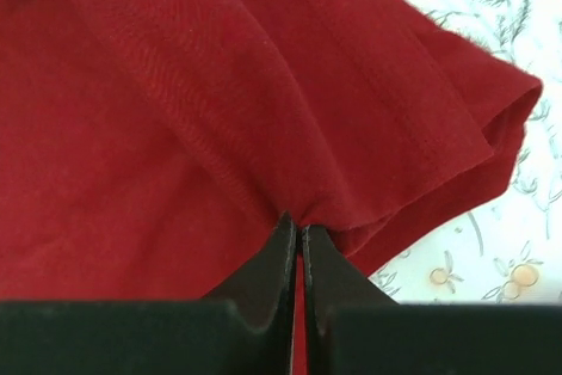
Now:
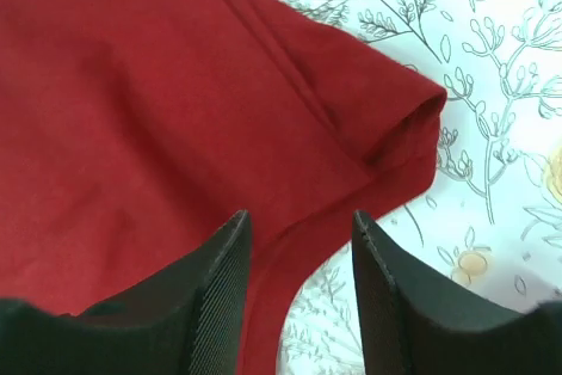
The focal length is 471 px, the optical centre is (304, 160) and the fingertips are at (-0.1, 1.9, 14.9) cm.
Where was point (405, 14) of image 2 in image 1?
[500, 36]
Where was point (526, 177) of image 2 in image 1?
out of view
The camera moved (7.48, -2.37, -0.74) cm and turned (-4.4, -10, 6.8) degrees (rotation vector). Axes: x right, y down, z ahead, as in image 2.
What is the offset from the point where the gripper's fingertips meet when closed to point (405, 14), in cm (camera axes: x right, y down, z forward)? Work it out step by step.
Same point in image 1: (500, 36)
Lens distortion: small
Corrected for the turn = (500, 36) rotated by (4.4, 10, -6.8) degrees = (591, -48)
Disparity in x = 591 - 405 = 186 px
Pixels from centre = 591 - 304 = 287 px
Depth = (focal length * move right - pixels from centre * move ahead) / disparity = (471 * 7.48 - 287 * (-0.74)) / 186 = (3523.08 - (-212.38)) / 186 = 3735.46 / 186 = 20.1 cm
Right of the camera = (x - centre x) * depth / focal length = (405 - 304) * 20.1 / 471 = 4.3 cm
Down from the camera = (y - centre y) * depth / focal length = (14 - 160) * 20.1 / 471 = -6.2 cm
Offset = (right, down, depth) - fingertips = (4.3, -6.2, 20.1) - (-0.1, 1.9, 14.9) = (4.4, -8.1, 5.2) cm
Would the fingertips close on that exact spot? no
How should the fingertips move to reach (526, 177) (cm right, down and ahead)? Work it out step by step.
Same point in image 1: out of view, so can't triangulate
Estimated depth ≈ 20.5 cm
Right of the camera = (x - centre x) * depth / focal length = (526 - 304) * 20.5 / 471 = 9.7 cm
Down from the camera = (y - centre y) * depth / focal length = (177 - 160) * 20.5 / 471 = 0.7 cm
Offset = (right, down, depth) - fingertips = (9.7, 0.7, 20.5) - (-0.1, 1.9, 14.9) = (9.8, -1.2, 5.6) cm
Would the fingertips close on that exact spot? no
